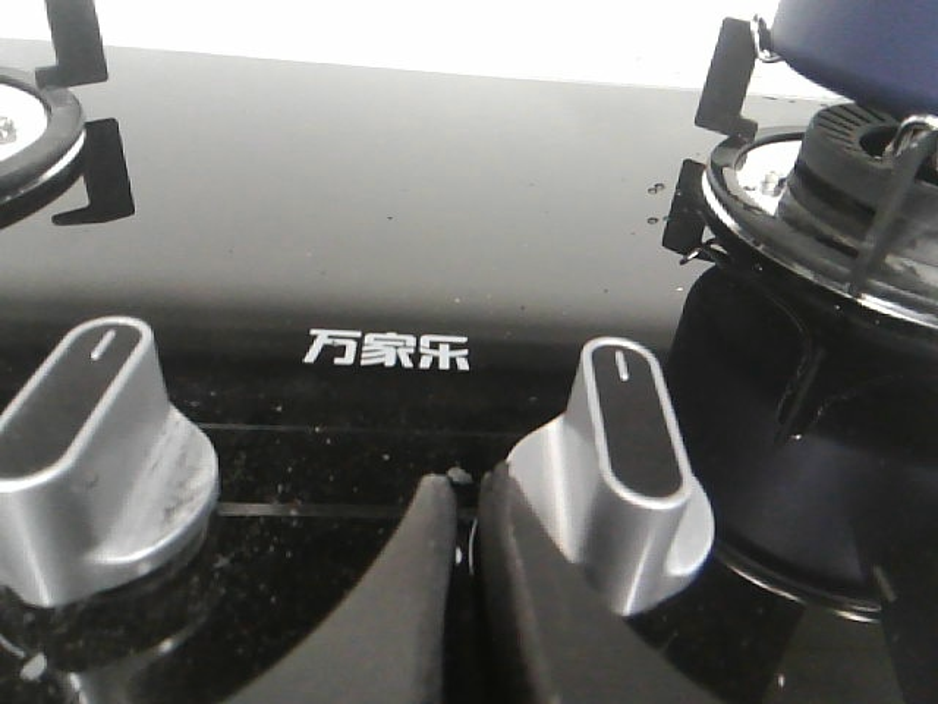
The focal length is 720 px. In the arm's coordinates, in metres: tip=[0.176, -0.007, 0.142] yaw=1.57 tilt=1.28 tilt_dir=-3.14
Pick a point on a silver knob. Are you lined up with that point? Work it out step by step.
Silver knob: pixel (109, 475)
Going straight down, the gripper lands at: (467, 528)
Gap right in the image ≈ -0.065 m
Gap up in the image ≈ 0.017 m
Image right, in the arm's axes = (cos(yaw), sin(yaw)) = (cos(1.57), sin(1.57)) = (0.001, 1.000)
Image up, in the arm's axes = (-sin(yaw), cos(yaw)) = (-1.000, 0.001)
Move = gap right * image right + gap up * image up = -0.065 * (0.001, 1.000) + 0.017 * (-1.000, 0.001) = (-0.017, -0.065) m
Goal = tip + move = (0.176, -0.007) + (-0.017, -0.065) = (0.159, -0.072) m
Length of the move = sqrt((-0.017)^2 + (-0.065)^2) = 0.067 m
Lined up (within 0.02 m)? 0.067 >= 0.02, so no
